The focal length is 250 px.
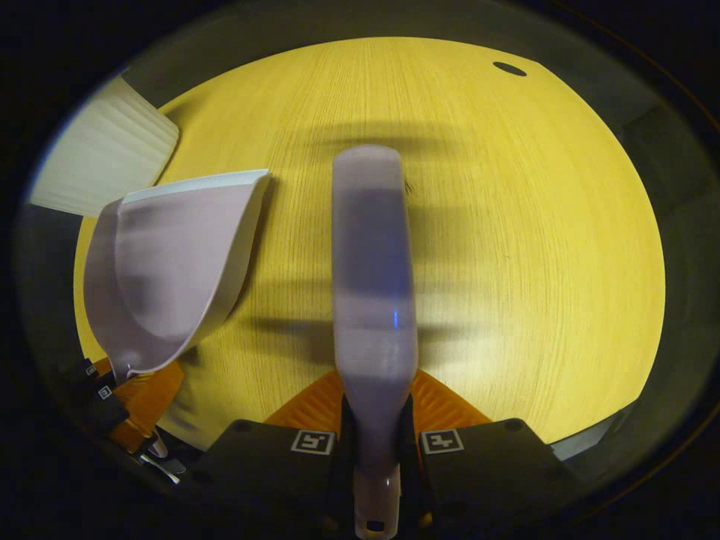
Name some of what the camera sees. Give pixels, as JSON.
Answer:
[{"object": "bin", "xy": [103, 166]}, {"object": "dustpan", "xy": [167, 263]}, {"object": "small broom", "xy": [370, 277]}]

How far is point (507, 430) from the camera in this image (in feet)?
0.18

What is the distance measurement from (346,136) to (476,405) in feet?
0.80

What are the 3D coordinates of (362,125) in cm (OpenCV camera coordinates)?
(0.1, -12.7, 15.5)

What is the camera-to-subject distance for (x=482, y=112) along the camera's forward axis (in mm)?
142

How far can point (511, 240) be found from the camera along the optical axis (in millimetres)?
134

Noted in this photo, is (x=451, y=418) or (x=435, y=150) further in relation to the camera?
(x=435, y=150)

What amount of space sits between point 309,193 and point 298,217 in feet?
0.07

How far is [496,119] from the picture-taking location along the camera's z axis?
0.14 m

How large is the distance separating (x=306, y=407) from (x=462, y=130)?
8.91 inches

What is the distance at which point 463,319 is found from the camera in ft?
0.44

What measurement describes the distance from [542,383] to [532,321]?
2.42 inches

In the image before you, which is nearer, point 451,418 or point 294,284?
point 451,418

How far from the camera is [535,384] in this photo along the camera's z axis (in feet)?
0.40

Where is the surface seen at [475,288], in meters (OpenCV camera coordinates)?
(0.071, 0.013, 0.135)

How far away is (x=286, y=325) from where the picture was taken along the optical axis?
0.499ft

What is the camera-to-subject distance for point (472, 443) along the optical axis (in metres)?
0.05
